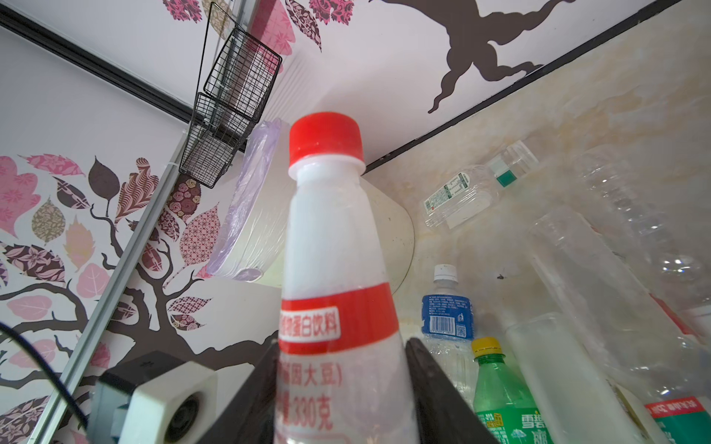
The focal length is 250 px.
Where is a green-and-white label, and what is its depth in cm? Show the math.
Pixel: (457, 184)
Edge pixels: (425, 207), (468, 176)
Size in pixels = sqrt((468 - 425)^2 + (207 - 176)^2) = 53 px
Physical size: about 7.6 cm
Distance from the camera = focal length * physical size / size in pixels = 250 * 7.6 / 53 = 35.8 cm
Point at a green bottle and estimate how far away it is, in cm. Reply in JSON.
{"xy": [504, 404], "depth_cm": 23.3}
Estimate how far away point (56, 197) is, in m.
0.53
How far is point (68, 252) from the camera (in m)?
0.52
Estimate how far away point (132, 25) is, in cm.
50.5
